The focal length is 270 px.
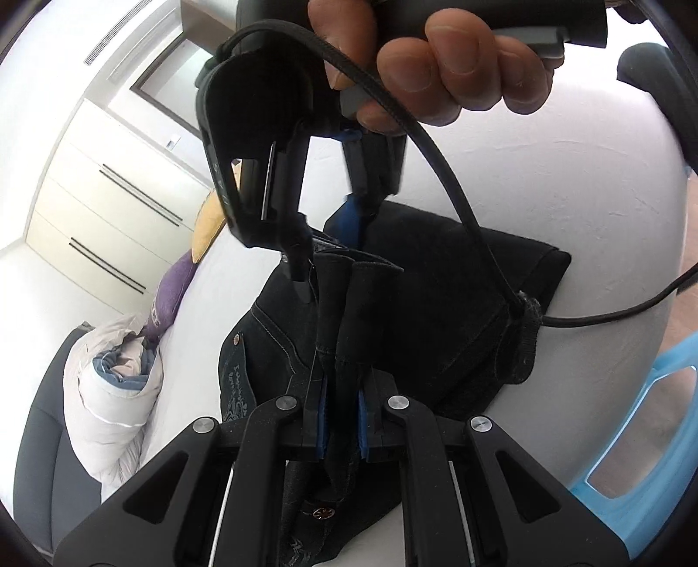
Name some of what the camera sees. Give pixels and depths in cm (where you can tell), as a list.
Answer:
- black pants [436,305]
- back pocket [237,384]
- white bed [545,174]: 15.7 cm

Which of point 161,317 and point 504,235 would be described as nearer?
point 504,235

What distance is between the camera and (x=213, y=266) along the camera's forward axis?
0.79 m

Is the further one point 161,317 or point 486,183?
point 161,317

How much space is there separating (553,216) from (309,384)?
0.600 feet

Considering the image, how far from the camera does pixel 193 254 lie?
1.02 m

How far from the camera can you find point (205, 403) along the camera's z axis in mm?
374

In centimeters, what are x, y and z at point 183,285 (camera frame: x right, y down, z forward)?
(-68.1, 0.9, 101.4)

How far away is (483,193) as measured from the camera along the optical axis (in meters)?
0.20

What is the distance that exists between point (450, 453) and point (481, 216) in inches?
7.02

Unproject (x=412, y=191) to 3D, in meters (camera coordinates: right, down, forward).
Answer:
(0.071, -0.095, 0.267)

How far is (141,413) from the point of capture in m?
0.60

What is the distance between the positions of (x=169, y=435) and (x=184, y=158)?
2602 mm

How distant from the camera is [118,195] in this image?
1561mm

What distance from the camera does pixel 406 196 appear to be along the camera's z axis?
10.62 inches

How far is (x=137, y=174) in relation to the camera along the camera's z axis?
1611 mm

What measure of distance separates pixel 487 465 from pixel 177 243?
2.43m

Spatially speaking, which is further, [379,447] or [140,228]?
[140,228]
